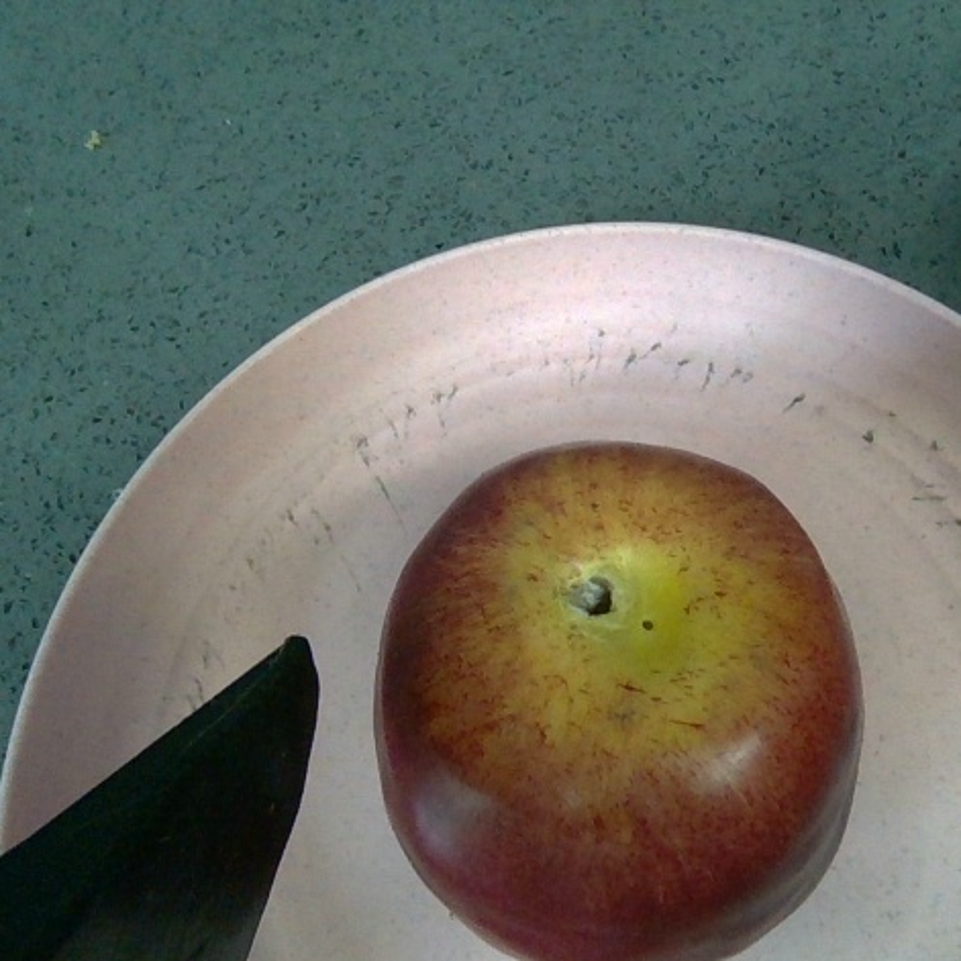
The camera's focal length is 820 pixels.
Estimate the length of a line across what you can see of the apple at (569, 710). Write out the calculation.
Actual size ≈ 6.4 cm
Edge pixels: (376, 710), (862, 710)
Apparent size = 862 - 376 = 486 px
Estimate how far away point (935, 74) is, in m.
0.24
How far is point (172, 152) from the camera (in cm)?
26.1
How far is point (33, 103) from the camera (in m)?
0.28
